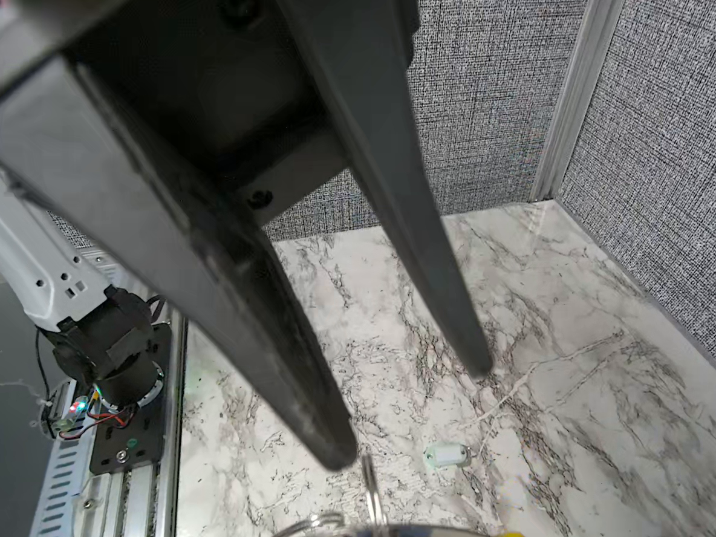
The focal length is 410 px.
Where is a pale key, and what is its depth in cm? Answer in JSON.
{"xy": [447, 454], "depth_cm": 47.3}
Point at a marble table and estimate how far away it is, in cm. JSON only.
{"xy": [646, 481], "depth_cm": 45.9}
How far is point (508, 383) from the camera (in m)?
0.541
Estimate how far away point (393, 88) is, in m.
0.070
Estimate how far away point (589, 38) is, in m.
0.691
